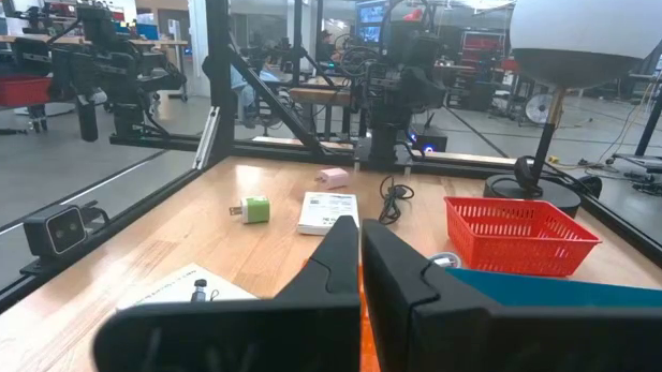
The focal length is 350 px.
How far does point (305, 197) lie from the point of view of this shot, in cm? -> 56.1
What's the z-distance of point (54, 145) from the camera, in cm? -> 318.2
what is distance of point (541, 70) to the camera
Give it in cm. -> 52.6
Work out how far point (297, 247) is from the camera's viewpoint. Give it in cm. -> 45.1
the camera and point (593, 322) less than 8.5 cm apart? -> Yes.
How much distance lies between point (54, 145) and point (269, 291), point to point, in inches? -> 148.9
